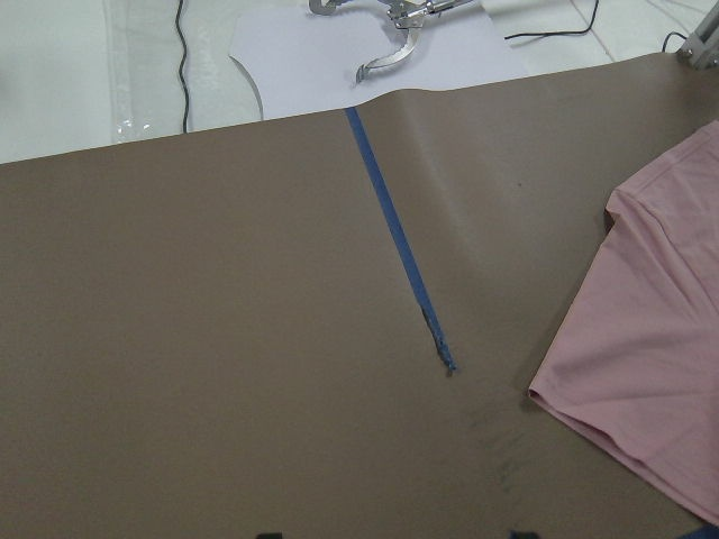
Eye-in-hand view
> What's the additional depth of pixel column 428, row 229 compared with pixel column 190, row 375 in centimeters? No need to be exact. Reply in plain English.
By about 7 centimeters.
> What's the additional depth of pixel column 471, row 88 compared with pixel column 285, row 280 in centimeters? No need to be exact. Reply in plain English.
By about 11 centimeters.
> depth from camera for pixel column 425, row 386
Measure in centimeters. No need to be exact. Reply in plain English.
37 centimeters.
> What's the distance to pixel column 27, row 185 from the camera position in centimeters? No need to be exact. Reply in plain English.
Maybe 41 centimeters.
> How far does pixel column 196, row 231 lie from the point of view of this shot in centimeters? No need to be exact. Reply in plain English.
40 centimeters, roughly.
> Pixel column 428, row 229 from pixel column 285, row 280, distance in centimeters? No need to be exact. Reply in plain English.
They're about 12 centimeters apart.
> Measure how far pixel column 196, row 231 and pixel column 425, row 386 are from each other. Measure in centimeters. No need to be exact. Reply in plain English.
About 21 centimeters.
